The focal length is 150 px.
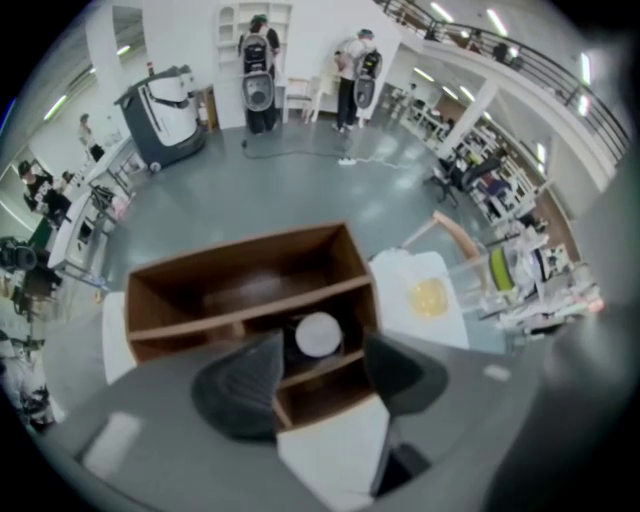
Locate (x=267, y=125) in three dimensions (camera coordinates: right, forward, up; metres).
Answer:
(-0.732, 1.624, 1.819)

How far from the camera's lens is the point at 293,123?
188.8 centimetres

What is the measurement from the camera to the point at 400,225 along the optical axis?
4.507 ft

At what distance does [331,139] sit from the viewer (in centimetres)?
181.7

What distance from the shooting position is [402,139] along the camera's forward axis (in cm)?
251.9

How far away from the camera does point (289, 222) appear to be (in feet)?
3.804

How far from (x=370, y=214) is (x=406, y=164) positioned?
153.4 cm

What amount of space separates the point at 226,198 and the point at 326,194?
899 mm

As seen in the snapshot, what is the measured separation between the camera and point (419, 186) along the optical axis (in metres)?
1.780

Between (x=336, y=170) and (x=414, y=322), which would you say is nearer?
(x=414, y=322)

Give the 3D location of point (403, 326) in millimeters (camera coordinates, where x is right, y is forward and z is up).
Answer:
(133, 213, -112)

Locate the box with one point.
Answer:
[240, 269]

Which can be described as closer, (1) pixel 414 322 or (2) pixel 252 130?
(1) pixel 414 322

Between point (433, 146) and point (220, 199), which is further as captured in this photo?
point (433, 146)

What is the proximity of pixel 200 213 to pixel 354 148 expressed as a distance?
203.3 centimetres

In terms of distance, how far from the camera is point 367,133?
7.181 feet

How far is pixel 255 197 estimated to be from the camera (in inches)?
47.06

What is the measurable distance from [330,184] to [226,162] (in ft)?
3.768
